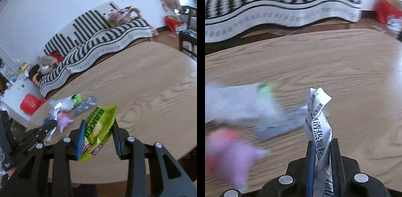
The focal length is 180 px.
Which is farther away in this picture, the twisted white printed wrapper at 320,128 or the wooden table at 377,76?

the wooden table

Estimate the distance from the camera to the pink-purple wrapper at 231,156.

0.181 m

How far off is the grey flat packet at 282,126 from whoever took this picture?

0.255 m

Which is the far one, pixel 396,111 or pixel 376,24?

pixel 376,24

